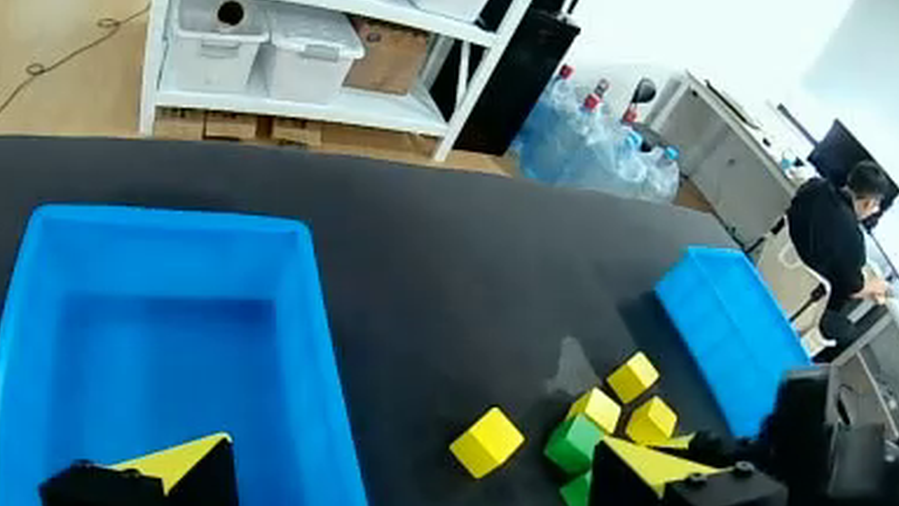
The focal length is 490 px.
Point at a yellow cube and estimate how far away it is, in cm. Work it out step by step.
Location: (490, 441)
Edges: (465, 464), (512, 421)
Span in pixels = √((512 − 465)² + (464 − 421)²) = 64 px
Real span ≈ 4.1 cm
Distance from the camera = focal length × real span ÷ span in pixels = 490 × 4.1 ÷ 64 = 31.4 cm
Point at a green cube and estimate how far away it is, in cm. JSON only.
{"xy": [572, 441], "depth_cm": 31.6}
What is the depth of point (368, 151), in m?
1.75
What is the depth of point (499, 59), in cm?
169.6
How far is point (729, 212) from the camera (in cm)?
254.4
